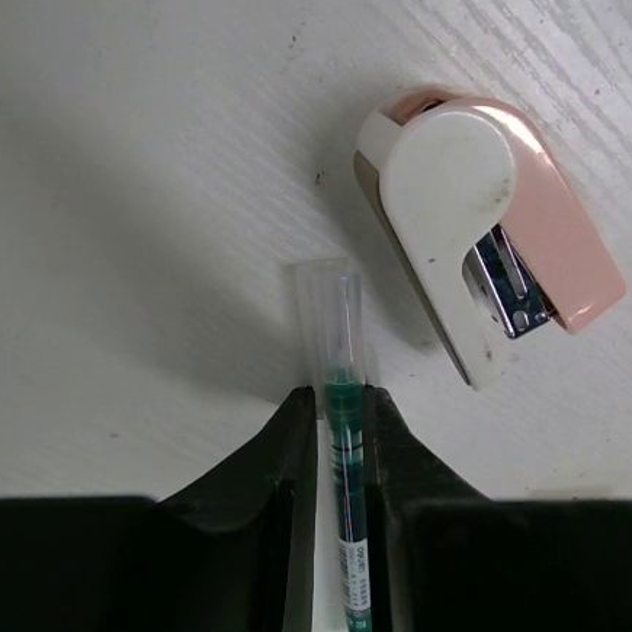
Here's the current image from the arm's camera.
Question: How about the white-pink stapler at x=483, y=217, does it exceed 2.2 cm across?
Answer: Yes.

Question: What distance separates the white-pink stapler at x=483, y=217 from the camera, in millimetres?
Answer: 105 mm.

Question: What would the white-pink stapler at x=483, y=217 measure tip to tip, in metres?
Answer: 0.057 m.

